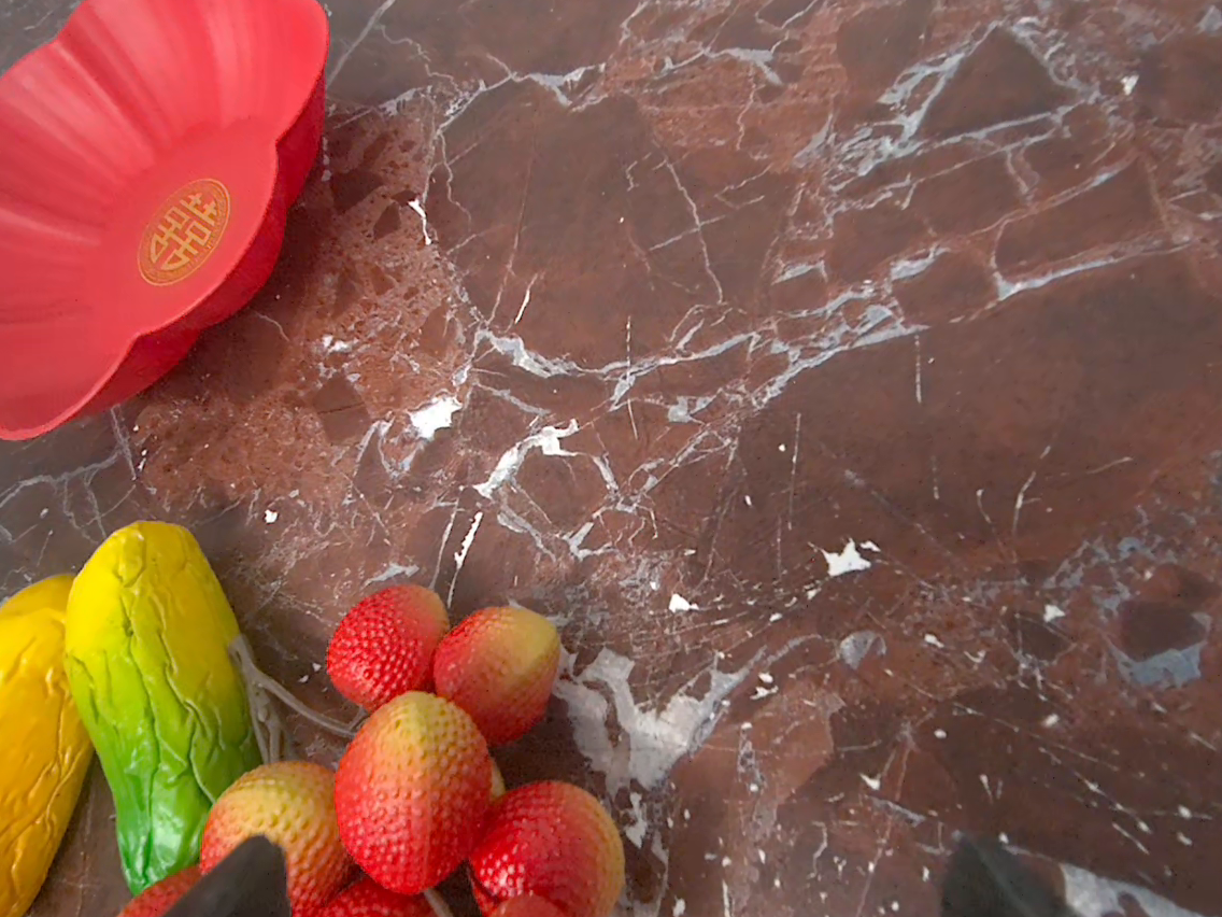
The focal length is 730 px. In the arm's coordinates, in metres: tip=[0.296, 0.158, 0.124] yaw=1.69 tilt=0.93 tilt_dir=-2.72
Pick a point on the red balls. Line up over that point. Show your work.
Red balls: pixel (407, 790)
Going straight down, the gripper lands at: (760, 828)
Error right in the picture ≈ -0.063 m
Error up in the picture ≈ 0.010 m
Picture right, in the arm's axes = (cos(yaw), sin(yaw)) = (cos(1.69), sin(1.69)) = (-0.119, 0.993)
Picture up, in the arm's axes = (-sin(yaw), cos(yaw)) = (-0.993, -0.119)
Move = error right × picture right + error up × picture up = -0.063 × (-0.119, 0.993) + 0.010 × (-0.993, -0.119) = (-0.002, -0.064) m
New position = tip + move = (0.296, 0.158) + (-0.002, -0.064) = (0.294, 0.094) m
Distance to move = √((-0.002)² + (-0.064)²) = 0.064 m
Already lined up (within 0.02 m)? 0.064 ≥ 0.02, so no
